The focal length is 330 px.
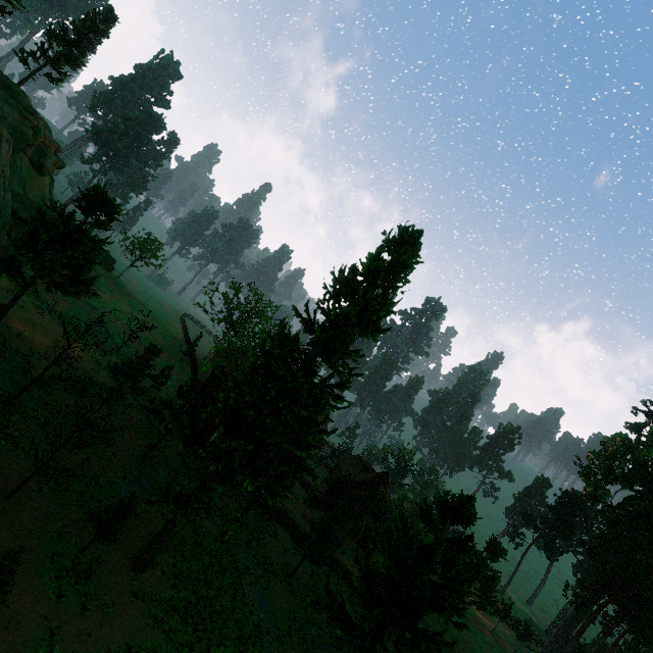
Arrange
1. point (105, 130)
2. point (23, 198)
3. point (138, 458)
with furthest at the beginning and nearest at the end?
point (105, 130) → point (23, 198) → point (138, 458)

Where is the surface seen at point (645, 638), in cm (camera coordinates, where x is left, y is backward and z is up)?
(-3680, -3769, -3598)

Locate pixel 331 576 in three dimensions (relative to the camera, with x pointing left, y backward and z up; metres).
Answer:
(-0.43, -30.36, -23.29)

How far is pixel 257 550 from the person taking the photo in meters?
25.4

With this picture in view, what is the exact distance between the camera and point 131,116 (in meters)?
77.2

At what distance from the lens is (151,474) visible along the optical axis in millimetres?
23656

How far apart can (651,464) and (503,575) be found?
4671 centimetres

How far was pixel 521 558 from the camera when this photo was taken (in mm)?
63000

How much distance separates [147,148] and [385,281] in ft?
264

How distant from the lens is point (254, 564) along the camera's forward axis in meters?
23.8

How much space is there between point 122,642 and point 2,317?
2001 centimetres

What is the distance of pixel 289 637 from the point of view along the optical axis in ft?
67.7

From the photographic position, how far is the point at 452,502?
19531mm

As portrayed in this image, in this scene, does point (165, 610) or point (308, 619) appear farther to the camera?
point (308, 619)

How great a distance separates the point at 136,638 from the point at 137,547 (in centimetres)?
458

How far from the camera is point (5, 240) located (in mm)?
28469

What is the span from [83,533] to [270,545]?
14.8 m

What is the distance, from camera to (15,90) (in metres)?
33.9

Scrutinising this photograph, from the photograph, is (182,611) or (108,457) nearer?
(182,611)

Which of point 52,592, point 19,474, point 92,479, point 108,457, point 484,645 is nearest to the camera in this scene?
point 52,592

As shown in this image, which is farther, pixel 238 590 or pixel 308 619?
pixel 308 619

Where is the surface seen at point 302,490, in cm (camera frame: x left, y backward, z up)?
(318, -4331, -2172)

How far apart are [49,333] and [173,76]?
3211 inches
